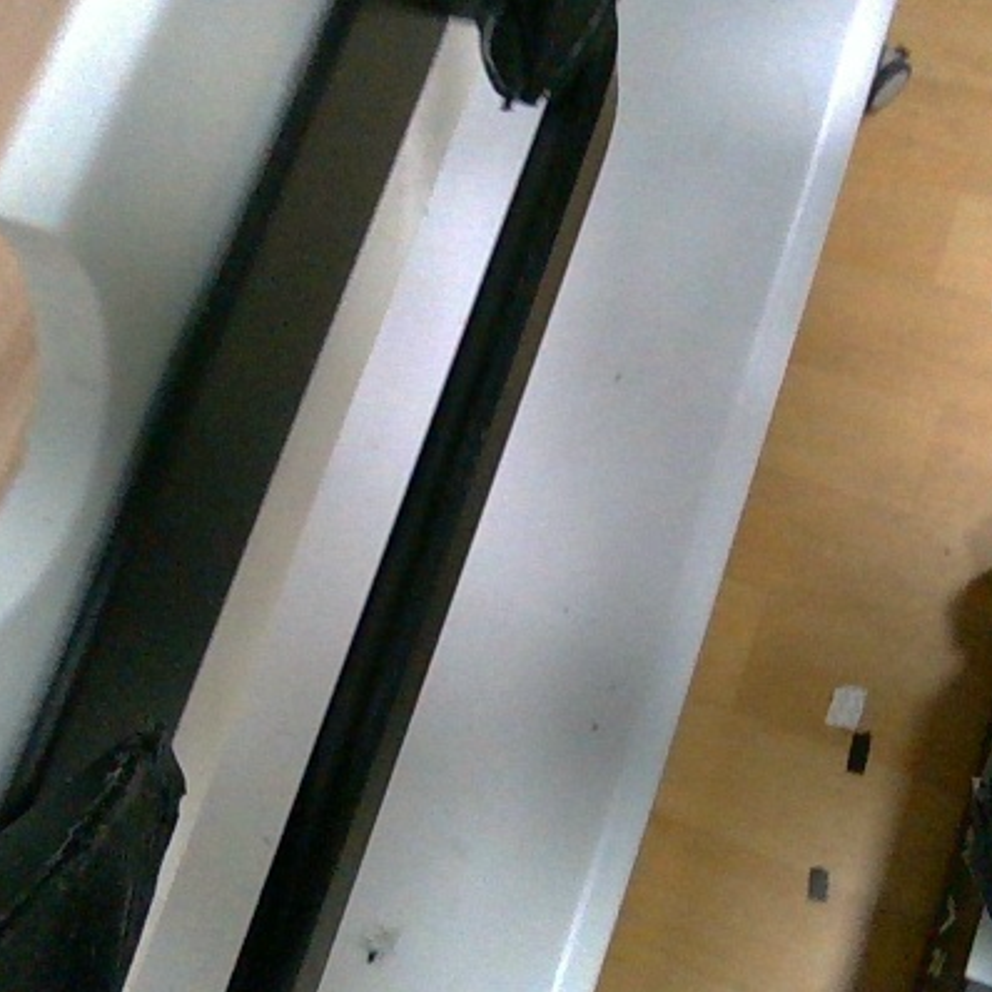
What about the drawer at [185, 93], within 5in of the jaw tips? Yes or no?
yes
